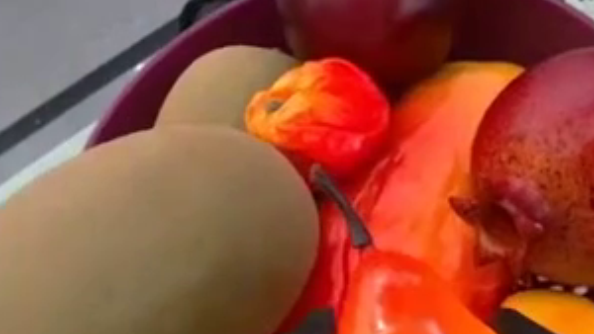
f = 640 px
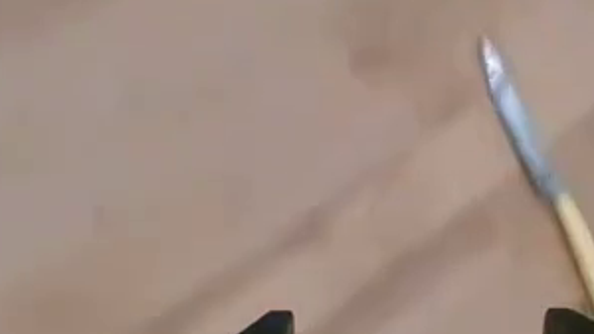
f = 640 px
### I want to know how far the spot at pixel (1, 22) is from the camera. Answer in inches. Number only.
11.8

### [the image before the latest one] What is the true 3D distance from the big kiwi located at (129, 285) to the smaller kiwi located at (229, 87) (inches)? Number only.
2.8

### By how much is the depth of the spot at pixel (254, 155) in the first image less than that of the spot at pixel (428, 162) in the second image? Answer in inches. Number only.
9.4

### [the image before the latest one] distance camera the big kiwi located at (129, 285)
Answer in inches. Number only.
4.4

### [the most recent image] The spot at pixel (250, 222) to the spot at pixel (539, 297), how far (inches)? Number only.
7.3

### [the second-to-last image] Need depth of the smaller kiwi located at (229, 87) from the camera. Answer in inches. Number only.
6.7

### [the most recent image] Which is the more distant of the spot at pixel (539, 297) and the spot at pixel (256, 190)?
spot at pixel (539, 297)

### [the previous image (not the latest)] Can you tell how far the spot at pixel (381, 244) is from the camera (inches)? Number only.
5.3

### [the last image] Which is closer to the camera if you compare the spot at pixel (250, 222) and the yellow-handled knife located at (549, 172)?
spot at pixel (250, 222)

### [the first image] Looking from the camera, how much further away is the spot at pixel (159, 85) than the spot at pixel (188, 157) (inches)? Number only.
2.5

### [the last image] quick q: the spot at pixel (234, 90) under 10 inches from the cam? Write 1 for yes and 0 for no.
0

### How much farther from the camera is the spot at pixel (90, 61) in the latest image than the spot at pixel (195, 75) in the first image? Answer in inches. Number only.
5.2

